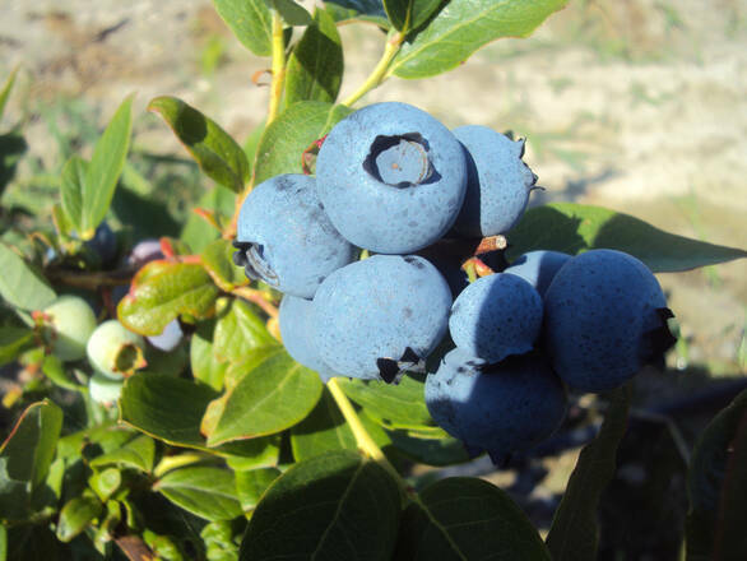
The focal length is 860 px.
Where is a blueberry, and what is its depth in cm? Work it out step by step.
Position in the image: (391, 177)
Opposite edges: (347, 117), (436, 240)
Size in the image = √((436 − 347)² + (240 − 117)²) = 152 px
Physical size ≈ 1.6 cm
Distance from the camera = focal length × physical size ÷ size in the image = 860 × 1.6 ÷ 152 = 9.1 cm
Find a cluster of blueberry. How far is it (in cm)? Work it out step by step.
Position in the image: (422, 295)
Opposite edges: (261, 184), (629, 375)
Size in the image = √((629 − 261)² + (375 − 184)²) = 415 px
Physical size ≈ 4.4 cm
Distance from the camera = focal length × physical size ÷ size in the image = 860 × 4.4 ÷ 415 = 9.1 cm
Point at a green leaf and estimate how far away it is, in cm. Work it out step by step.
Position in the image: (175, 413)
Opposite edges: (123, 386), (263, 453)
Size in the image = √((263 − 123)² + (453 − 386)²) = 155 px
Physical size ≈ 2.1 cm
Distance from the camera = focal length × physical size ÷ size in the image = 860 × 2.1 ÷ 155 = 11.7 cm
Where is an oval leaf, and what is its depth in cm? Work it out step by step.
Position in the image: (105, 168)
Opposite edges: (83, 237), (129, 96)
Size in the image = √((129 − 83)² + (237 − 96)²) = 148 px
Physical size ≈ 2.5 cm
Distance from the camera = focal length × physical size ÷ size in the image = 860 × 2.5 ÷ 148 = 14.5 cm
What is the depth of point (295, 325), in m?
0.11
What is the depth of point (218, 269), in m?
0.12
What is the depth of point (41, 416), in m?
0.11
